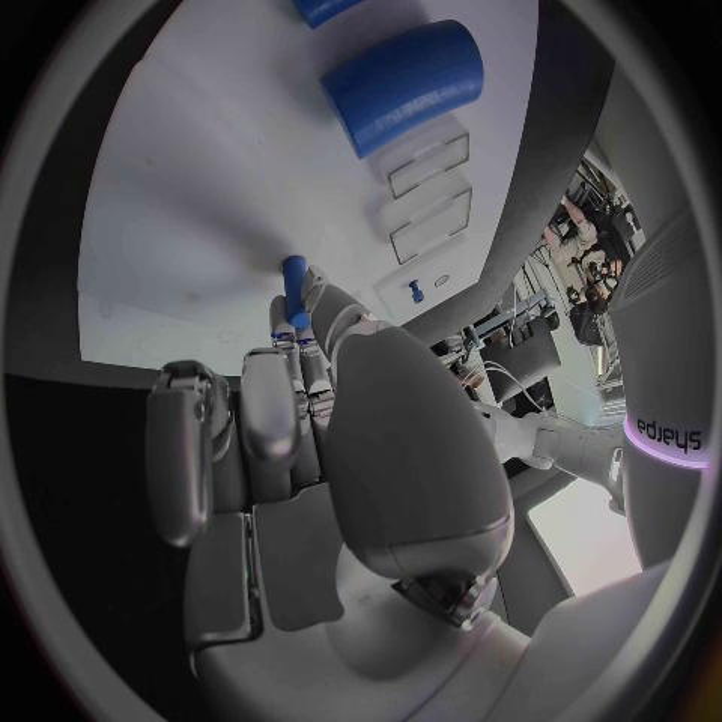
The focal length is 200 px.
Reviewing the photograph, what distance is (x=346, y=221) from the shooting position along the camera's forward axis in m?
0.129

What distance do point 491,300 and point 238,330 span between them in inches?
22.70

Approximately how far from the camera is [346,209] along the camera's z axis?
12.0 cm

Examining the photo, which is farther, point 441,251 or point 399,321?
point 399,321

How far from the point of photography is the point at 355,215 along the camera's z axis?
12.7 cm

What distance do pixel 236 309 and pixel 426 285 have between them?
21.5cm

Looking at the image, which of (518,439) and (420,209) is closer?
(420,209)

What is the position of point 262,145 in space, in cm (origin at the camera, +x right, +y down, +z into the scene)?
(-4.3, -8.0, 6.7)

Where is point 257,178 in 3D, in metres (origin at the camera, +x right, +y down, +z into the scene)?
(-0.049, -0.074, 0.080)

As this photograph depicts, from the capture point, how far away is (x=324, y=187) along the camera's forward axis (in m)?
0.101

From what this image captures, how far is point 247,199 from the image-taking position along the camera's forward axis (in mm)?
86

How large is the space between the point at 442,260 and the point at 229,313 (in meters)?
0.220

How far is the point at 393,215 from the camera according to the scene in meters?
0.120

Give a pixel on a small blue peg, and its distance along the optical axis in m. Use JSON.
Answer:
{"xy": [294, 288], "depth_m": 0.123}

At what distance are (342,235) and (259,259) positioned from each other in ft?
0.199

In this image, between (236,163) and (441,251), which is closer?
(236,163)

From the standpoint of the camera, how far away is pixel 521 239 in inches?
9.39

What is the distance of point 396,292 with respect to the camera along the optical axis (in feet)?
0.756
